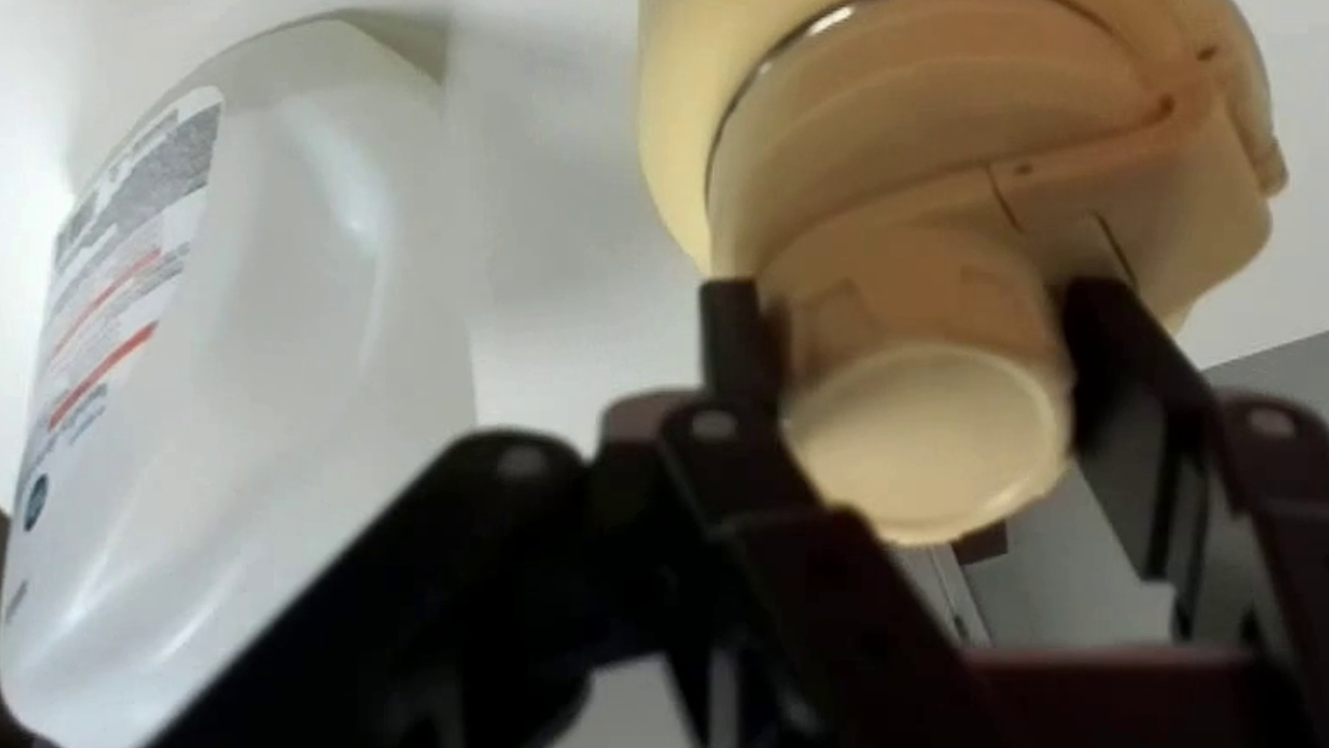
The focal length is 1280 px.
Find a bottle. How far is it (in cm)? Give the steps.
Position in the image: (250, 404)
Endpoints: (5, 566), (443, 139)
Span in pixels = sqrt((443 - 5)^2 + (566 - 139)^2) = 612 px
Physical span: about 18.7 cm
Depth = focal length * physical span / span in pixels = 1280 * 18.7 / 612 = 39.1 cm
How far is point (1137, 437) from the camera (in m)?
0.140
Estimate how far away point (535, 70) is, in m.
0.514
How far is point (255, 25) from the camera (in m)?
0.472
